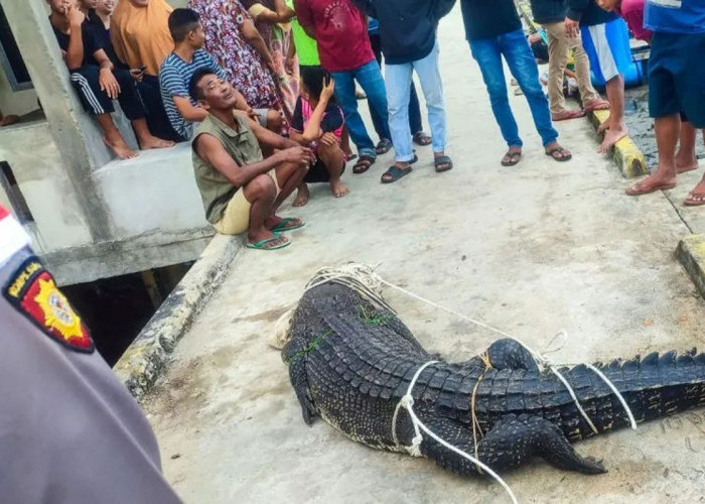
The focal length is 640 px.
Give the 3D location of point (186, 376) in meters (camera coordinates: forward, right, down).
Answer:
(3.34, -0.86, 0.65)

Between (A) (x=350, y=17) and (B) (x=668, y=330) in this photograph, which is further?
(A) (x=350, y=17)

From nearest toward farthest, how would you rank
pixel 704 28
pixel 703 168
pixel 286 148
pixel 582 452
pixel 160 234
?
pixel 582 452, pixel 704 28, pixel 703 168, pixel 286 148, pixel 160 234

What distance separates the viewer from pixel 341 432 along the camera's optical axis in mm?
2686

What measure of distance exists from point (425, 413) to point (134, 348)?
178cm

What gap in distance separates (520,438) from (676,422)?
0.58m

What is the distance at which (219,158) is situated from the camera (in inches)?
173

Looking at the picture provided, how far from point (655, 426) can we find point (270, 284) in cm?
247

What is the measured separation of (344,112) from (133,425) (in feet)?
16.5

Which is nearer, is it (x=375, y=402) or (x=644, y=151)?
(x=375, y=402)

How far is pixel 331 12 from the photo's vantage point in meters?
5.27

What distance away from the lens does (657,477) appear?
2.10 metres

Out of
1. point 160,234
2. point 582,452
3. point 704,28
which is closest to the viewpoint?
point 582,452

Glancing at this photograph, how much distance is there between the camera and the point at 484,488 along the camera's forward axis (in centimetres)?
225

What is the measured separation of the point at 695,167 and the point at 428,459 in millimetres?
2956

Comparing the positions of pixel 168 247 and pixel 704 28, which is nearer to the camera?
pixel 704 28

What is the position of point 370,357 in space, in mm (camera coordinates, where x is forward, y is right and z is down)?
(2666, 73, 438)

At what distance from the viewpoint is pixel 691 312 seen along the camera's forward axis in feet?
9.34

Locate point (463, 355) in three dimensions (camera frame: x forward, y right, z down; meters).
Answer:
(2.94, 0.51, 0.47)

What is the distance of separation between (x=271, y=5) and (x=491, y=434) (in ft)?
18.1

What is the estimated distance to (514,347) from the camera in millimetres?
2625

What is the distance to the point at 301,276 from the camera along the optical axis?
4.12 metres

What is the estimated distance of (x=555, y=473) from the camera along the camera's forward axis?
2.23 metres
